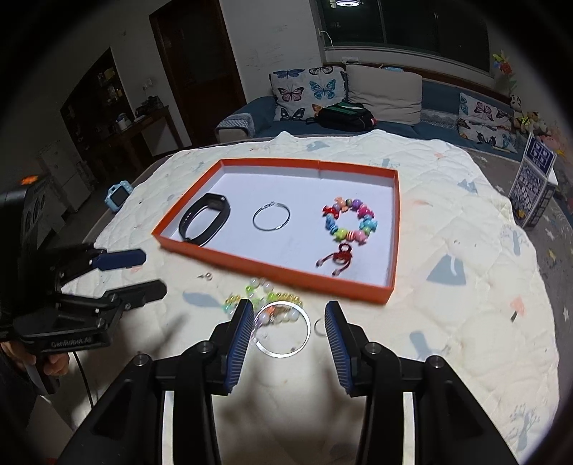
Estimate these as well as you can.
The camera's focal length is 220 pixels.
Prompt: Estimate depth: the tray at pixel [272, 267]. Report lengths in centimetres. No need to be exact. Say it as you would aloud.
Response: twenty centimetres

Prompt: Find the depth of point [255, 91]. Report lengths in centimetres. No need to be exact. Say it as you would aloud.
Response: one hundred seventy centimetres

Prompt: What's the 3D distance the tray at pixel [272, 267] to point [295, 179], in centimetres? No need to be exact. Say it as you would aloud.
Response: eighteen centimetres

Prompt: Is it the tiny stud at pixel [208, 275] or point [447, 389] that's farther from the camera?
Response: the tiny stud at pixel [208, 275]

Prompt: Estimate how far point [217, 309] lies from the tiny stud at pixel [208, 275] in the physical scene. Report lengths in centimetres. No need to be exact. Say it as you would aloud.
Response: five centimetres

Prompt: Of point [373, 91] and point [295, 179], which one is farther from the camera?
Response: point [373, 91]

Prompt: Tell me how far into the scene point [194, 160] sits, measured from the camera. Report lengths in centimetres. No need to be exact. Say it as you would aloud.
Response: forty-eight centimetres

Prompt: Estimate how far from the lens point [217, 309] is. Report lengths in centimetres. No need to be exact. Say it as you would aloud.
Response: twenty-one centimetres

